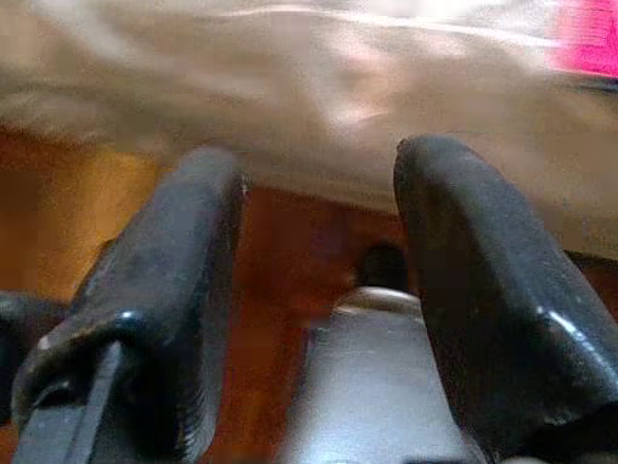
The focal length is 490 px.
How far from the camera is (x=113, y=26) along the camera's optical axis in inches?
10.90

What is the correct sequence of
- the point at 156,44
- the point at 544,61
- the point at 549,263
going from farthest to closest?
the point at 156,44 > the point at 544,61 > the point at 549,263

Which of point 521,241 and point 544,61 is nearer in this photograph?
point 521,241

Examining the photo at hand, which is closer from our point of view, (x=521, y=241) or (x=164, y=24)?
(x=521, y=241)

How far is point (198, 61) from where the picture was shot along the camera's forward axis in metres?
0.278

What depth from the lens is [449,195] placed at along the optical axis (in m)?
0.071

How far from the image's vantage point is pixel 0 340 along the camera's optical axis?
1.082ft

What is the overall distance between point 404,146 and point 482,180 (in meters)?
0.024

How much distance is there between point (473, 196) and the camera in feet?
0.224

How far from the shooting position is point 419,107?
262 millimetres

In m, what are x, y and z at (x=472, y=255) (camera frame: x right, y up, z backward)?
(0.022, -0.003, -0.064)

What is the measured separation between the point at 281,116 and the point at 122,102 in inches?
4.56

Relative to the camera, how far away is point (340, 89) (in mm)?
268

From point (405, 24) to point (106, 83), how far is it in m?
0.188

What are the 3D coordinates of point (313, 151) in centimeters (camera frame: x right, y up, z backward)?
(0.2, 5.2, -31.7)

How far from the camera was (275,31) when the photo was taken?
0.855ft

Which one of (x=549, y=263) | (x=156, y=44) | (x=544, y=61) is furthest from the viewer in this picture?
(x=156, y=44)

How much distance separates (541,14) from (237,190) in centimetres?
21.7

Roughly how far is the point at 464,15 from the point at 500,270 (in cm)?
21.7

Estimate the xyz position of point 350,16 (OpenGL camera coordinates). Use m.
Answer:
(0.021, 0.112, -0.251)

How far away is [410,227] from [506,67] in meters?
0.190

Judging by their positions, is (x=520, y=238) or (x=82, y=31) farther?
(x=82, y=31)

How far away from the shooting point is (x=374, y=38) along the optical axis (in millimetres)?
252
